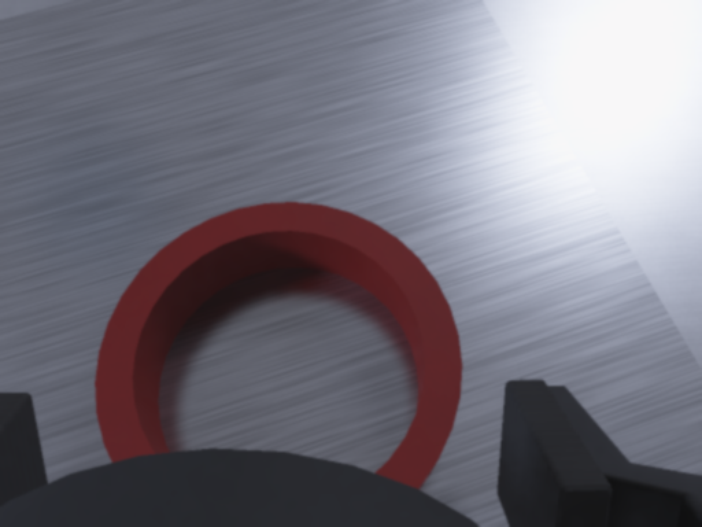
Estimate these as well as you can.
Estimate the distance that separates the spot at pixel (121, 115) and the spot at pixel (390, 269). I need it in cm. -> About 12.2 centimetres
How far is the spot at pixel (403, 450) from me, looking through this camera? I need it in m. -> About 0.163 metres
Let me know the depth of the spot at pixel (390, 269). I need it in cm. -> About 18.4 centimetres
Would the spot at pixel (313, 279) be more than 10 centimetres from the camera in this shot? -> Yes
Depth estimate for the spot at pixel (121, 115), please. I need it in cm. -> About 24.0 centimetres
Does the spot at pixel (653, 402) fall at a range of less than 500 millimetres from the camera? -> Yes
